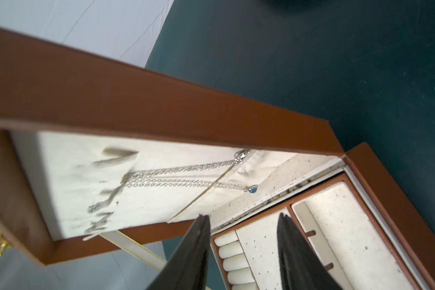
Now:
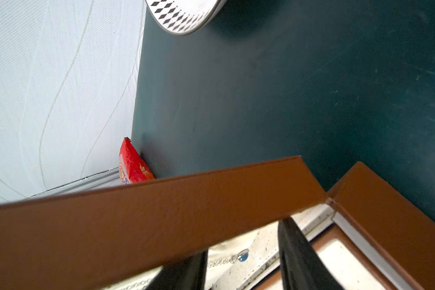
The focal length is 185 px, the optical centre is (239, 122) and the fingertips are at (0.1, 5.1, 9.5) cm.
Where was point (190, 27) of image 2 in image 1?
out of view
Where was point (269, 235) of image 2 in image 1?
[279, 177]
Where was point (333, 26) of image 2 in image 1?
[381, 26]
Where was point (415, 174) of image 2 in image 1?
[405, 160]
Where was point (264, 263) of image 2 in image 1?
[267, 199]
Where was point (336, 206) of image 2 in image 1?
[347, 161]
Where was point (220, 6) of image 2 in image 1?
out of view
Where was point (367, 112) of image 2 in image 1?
[385, 104]
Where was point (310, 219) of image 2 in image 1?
[323, 168]
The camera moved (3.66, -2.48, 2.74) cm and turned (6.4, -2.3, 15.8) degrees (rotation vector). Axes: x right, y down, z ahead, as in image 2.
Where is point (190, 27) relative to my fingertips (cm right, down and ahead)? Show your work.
In image 1: out of view, so can't triangulate
Depth by eye ≈ 19.9 cm
Right of the camera ≈ -5.4 cm
Down from the camera ≈ -9.5 cm
Offset = (right, down, depth) − fingertips = (-5.4, -9.5, 19.9) − (0.1, 5.1, 9.5) = (-5.5, -14.6, 10.4) cm
Between the fingers? no
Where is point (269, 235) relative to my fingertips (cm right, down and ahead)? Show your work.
In image 1: (279, 177)
Lens distortion: small
Corrected for the turn = (279, 177) rotated by (-6.4, 2.3, -15.8) degrees = (306, 186)
Shift in y = 186 − 235 = -49 px
Pixels from centre = 186 − 122 = 64 px
Depth = (focal length × move down − pixels from centre × move ahead) / shift = (185 × (-2.48) − 64 × 2.74) / (-49) = (-458.8 − 175.36) / (-49) = -634.16 / (-49) = 12.9 cm
Right of the camera ≈ 2.1 cm
Down from the camera ≈ 7.4 cm
Offset = (right, down, depth) − fingertips = (2.1, 7.4, 12.9) − (0.1, 5.1, 9.5) = (2.0, 2.3, 3.4) cm
Between the fingers? no
